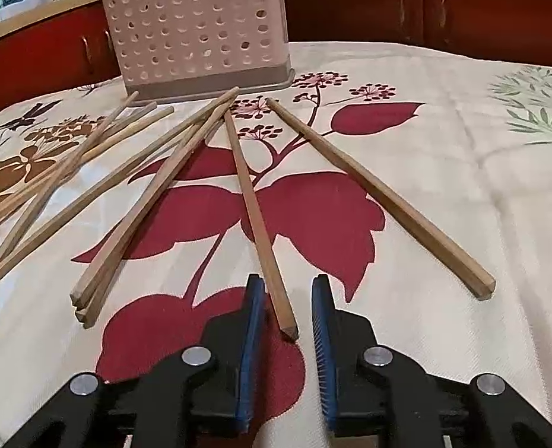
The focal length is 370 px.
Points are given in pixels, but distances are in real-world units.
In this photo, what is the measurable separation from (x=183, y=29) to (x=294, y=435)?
0.34 m

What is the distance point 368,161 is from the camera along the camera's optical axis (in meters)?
0.21

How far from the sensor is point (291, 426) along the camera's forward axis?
0.10 meters

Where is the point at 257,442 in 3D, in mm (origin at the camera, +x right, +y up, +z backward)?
(-6, -66, -96)

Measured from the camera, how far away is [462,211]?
16.2 centimetres

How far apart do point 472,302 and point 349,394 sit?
2.99 inches

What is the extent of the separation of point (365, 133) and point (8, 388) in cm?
25.3

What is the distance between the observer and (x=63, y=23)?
0.71m

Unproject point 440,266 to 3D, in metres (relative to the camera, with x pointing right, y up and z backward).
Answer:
(0.067, -0.018, -0.139)

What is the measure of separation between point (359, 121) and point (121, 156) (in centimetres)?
18.3

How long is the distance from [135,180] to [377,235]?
158mm

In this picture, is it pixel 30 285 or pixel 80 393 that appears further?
pixel 30 285

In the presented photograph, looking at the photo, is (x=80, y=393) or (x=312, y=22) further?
(x=312, y=22)

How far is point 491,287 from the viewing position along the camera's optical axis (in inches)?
4.67

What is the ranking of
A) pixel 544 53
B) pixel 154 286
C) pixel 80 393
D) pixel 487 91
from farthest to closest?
pixel 544 53 → pixel 487 91 → pixel 154 286 → pixel 80 393

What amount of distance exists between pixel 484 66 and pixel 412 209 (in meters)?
0.31

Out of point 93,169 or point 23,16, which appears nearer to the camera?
point 93,169

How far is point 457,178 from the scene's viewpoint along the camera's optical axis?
185mm

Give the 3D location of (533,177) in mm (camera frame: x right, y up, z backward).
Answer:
(150, 24, -174)

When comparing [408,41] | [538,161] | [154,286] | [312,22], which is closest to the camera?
[154,286]

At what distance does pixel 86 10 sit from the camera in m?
0.74

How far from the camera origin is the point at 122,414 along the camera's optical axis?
0.222ft

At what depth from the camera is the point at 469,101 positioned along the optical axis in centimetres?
26.8
